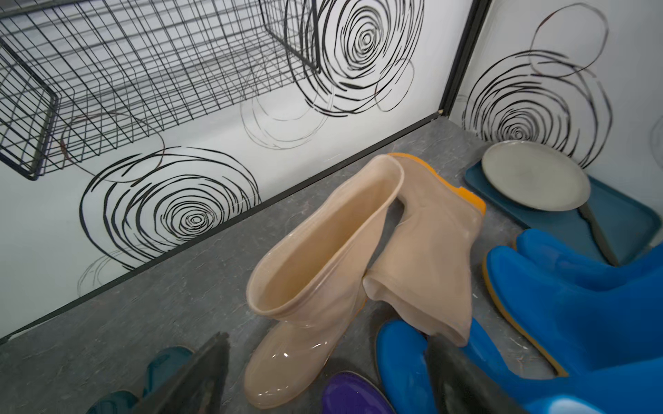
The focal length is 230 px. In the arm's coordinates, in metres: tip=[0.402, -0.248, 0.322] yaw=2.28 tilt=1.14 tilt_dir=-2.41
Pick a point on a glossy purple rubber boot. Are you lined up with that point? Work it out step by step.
Glossy purple rubber boot: at (351, 395)
Where the gripper would land, going straight down: (341, 384)
Gap right in the image ≈ 0.012 m
Gap up in the image ≈ -0.012 m
Image right, in the arm's axes = (cos(yaw), sin(yaw)) = (cos(2.28), sin(2.28)) = (-0.651, 0.759)
Image up, in the arm's axes = (-sin(yaw), cos(yaw)) = (-0.759, -0.651)
Move = gap right × image right + gap up × image up = 0.012 × (-0.651, 0.759) + (-0.012) × (-0.759, -0.651) = (0.001, 0.017) m
New position = tip + move = (0.402, -0.248) + (0.001, 0.017) = (0.403, -0.231) m
Distance to move = √(0.001² + 0.017²) = 0.017 m
Lined up (within 0.02 m)? 0.017 < 0.02, so yes
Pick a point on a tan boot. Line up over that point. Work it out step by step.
Tan boot: at (305, 289)
Where the gripper would land, going straight down: (341, 384)
Gap right in the image ≈ -0.019 m
Gap up in the image ≈ 0.039 m
Image right, in the arm's axes = (cos(yaw), sin(yaw)) = (cos(2.28), sin(2.28)) = (-0.651, 0.759)
Image up, in the arm's axes = (-sin(yaw), cos(yaw)) = (-0.759, -0.651)
Move = gap right × image right + gap up × image up = -0.019 × (-0.651, 0.759) + 0.039 × (-0.759, -0.651) = (-0.017, -0.040) m
New position = tip + move = (0.402, -0.248) + (-0.017, -0.040) = (0.385, -0.288) m
Distance to move = √((-0.017)² + (-0.040)²) = 0.043 m
Already lined up (within 0.02 m)? 0.043 ≥ 0.02, so no
